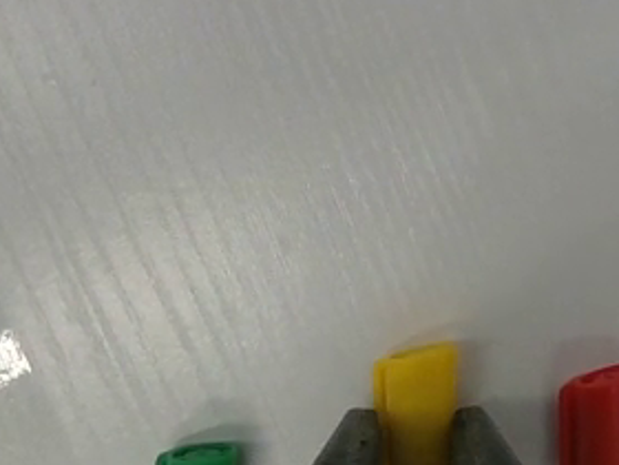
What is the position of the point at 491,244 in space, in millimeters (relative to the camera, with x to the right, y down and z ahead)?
(30, 2, 141)

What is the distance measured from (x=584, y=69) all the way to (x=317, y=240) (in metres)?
0.05

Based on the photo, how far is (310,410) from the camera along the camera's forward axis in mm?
151

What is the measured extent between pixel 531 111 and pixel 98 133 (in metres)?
0.07

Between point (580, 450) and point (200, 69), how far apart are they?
0.09m

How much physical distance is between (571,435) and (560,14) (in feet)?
0.22

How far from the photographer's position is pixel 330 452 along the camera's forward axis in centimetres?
11.9

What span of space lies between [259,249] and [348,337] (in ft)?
0.07

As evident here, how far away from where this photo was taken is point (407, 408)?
13.8cm

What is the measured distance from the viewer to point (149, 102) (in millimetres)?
149

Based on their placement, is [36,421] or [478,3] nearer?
[478,3]

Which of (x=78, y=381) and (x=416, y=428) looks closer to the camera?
(x=416, y=428)

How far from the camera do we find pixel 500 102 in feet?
0.45

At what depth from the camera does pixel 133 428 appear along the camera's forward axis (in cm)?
15.8

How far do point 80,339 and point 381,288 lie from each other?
0.178 ft

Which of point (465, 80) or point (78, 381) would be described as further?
point (78, 381)

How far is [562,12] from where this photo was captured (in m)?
0.13

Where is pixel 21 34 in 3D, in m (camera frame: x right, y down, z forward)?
(-0.046, -0.031, 0.152)

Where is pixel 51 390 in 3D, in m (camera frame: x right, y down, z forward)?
(-0.046, 0.029, 0.160)

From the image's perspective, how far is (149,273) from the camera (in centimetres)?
15.3

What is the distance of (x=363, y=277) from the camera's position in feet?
0.48
